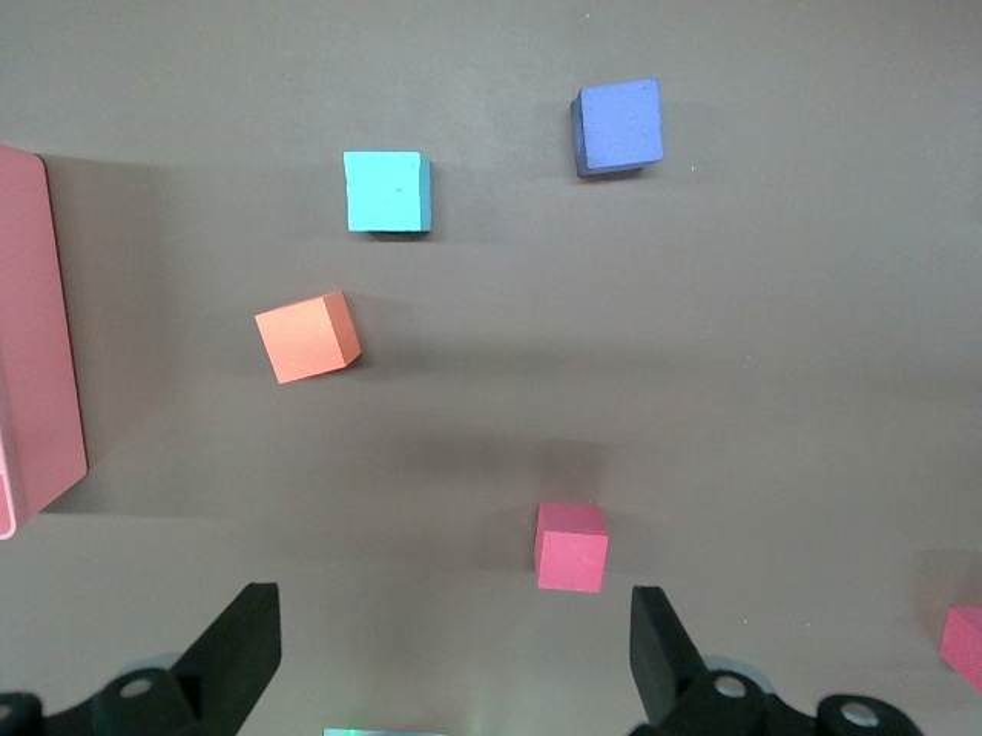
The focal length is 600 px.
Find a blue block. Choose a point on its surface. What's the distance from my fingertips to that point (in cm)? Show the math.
Where the fingertips would meet: pixel (458, 599), depth ≈ 16.4 cm
Blue block: pixel (616, 115), depth ≈ 44.3 cm
Ahead = object depth - fingertip depth = 44.3 - 16.4 = 27.9 cm
Right of the fingertips ≈ 10.0 cm
Down from the fingertips ≈ -25.6 cm
Total distance = √(ahead² + right² + down²) = √(27.9² + 10.0² + (-25.6)²) = 39.2 cm
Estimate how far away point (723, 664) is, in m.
0.638
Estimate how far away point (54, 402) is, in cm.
52.2
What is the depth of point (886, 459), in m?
0.579
